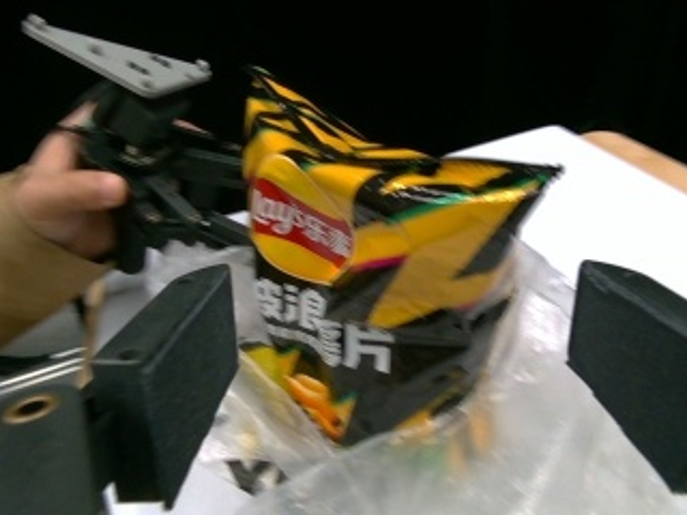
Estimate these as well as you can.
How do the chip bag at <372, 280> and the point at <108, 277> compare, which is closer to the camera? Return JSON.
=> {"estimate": "chip bag at <372, 280>"}
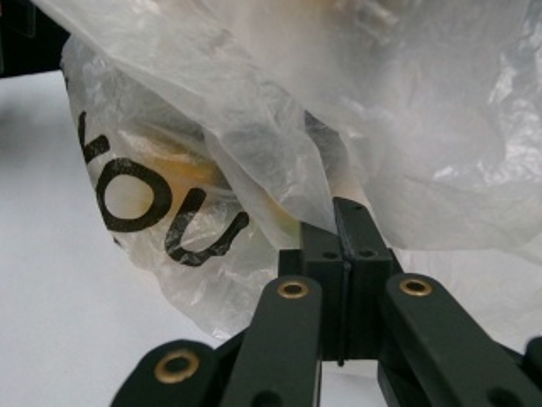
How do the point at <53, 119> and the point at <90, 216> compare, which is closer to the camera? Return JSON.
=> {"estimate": "point at <90, 216>"}
